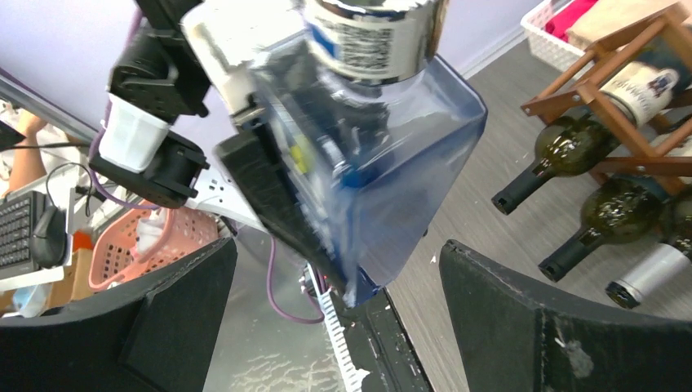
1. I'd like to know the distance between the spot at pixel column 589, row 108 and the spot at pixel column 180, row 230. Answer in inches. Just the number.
29.9
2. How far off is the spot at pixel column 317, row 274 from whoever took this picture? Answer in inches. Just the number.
28.7
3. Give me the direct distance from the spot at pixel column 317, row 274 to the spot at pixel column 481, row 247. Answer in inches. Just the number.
12.8
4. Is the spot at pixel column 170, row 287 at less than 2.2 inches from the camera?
no
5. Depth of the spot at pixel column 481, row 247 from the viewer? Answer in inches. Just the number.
23.1
